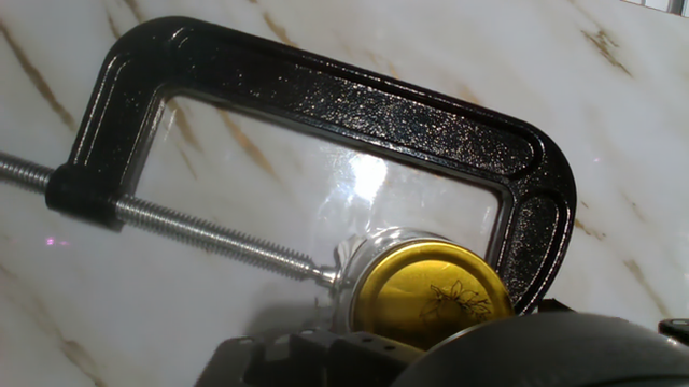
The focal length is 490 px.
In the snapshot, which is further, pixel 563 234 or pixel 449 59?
pixel 449 59

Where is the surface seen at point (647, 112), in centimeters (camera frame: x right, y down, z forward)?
(19.3, -5.4, 31.9)

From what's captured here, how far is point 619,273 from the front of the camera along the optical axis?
30.9 cm

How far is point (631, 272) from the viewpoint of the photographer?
12.20 inches

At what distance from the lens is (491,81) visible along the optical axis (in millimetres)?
316

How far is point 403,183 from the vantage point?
0.308m

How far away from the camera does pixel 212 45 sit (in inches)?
11.69

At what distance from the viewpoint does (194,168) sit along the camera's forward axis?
0.303 metres

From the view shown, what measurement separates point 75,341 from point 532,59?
13.09 inches

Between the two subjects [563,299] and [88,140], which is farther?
[563,299]

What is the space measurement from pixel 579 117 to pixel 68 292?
0.336 m

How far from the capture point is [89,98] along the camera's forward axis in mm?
288

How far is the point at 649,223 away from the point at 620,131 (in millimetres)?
61

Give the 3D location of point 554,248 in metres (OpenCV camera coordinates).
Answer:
(0.123, 0.032, 0.295)

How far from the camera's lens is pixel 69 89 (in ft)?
0.991

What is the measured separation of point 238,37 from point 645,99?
26.4 centimetres

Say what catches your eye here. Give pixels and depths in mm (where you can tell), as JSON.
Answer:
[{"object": "black C-clamp", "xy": [322, 102], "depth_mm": 298}, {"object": "gold lid", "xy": [432, 303], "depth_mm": 219}, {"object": "clear glass jar", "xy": [359, 267]}]

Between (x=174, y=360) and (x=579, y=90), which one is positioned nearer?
(x=174, y=360)
